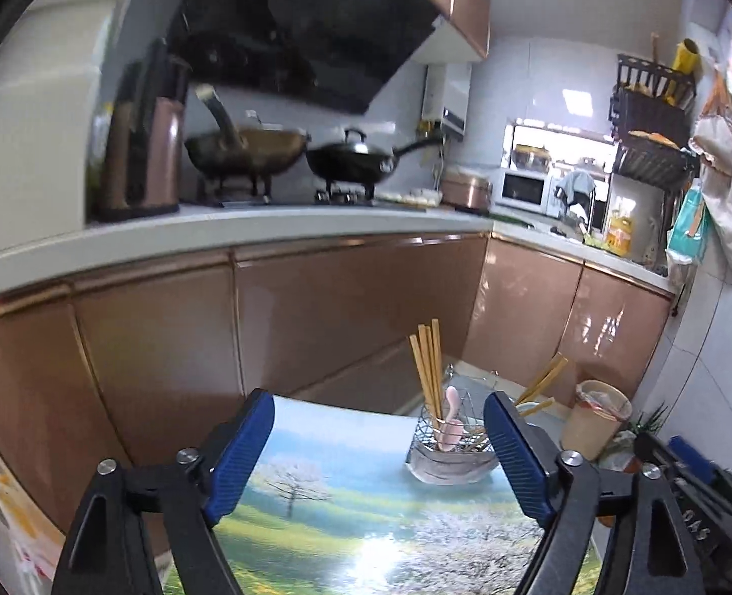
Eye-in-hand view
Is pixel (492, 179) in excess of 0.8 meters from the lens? yes
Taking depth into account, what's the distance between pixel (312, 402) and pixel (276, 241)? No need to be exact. approximately 0.40 meters
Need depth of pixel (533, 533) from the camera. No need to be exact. approximately 0.31 meters
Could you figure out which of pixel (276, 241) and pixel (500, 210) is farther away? pixel (500, 210)
